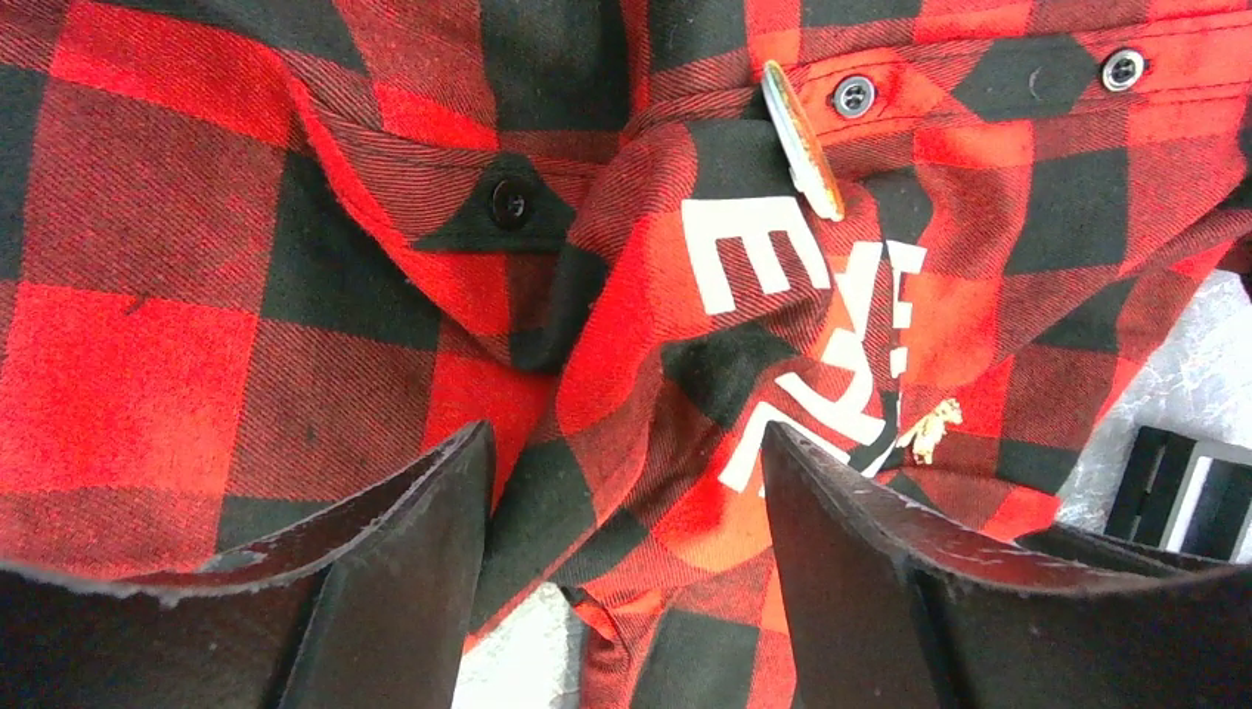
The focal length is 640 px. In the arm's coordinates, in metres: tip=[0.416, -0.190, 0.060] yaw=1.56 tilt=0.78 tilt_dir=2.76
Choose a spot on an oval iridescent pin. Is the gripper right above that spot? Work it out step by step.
Oval iridescent pin: at (811, 169)
Spot straight below the gripper: (627, 436)
Gap right in the image ≈ 0.045 m
Gap up in the image ≈ 0.061 m
Image right, in the arm's axes = (cos(yaw), sin(yaw)) = (cos(1.56), sin(1.56)) = (0.011, 1.000)
Image up, in the arm's axes = (-sin(yaw), cos(yaw)) = (-1.000, 0.011)
Move = gap right × image right + gap up × image up = 0.045 × (0.011, 1.000) + 0.061 × (-1.000, 0.011) = (-0.061, 0.046) m
New position = tip + move = (0.416, -0.190) + (-0.061, 0.046) = (0.355, -0.144) m
Distance to move = √((-0.061)² + 0.046²) = 0.076 m
Lined up (within 0.02 m)? 0.076 ≥ 0.02, so no
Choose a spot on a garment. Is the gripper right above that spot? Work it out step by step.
Garment: at (389, 220)
Spot straight below the gripper: (627, 436)
Gap right in the image ≈ -0.050 m
Gap up in the image ≈ 0.050 m
Image right, in the arm's axes = (cos(yaw), sin(yaw)) = (cos(1.56), sin(1.56)) = (0.011, 1.000)
Image up, in the arm's axes = (-sin(yaw), cos(yaw)) = (-1.000, 0.011)
Move = gap right × image right + gap up × image up = -0.050 × (0.011, 1.000) + 0.050 × (-1.000, 0.011) = (-0.051, -0.049) m
New position = tip + move = (0.416, -0.190) + (-0.051, -0.049) = (0.365, -0.239) m
Distance to move = √((-0.051)² + (-0.049)²) = 0.071 m
Lined up (within 0.02 m)? 0.071 ≥ 0.02, so no
